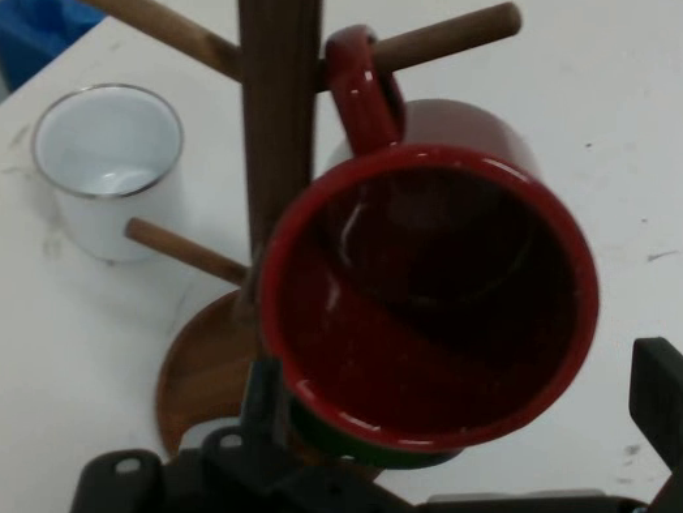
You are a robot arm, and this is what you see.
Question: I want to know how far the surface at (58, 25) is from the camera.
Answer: 65.7cm.

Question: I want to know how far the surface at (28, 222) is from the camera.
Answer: 50.1cm.

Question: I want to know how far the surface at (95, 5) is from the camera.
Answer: 21.5cm.

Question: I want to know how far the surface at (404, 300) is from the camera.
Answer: 30.3cm.

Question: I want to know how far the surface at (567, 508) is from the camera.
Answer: 11.3cm.

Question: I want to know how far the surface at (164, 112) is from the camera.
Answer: 46.4cm.

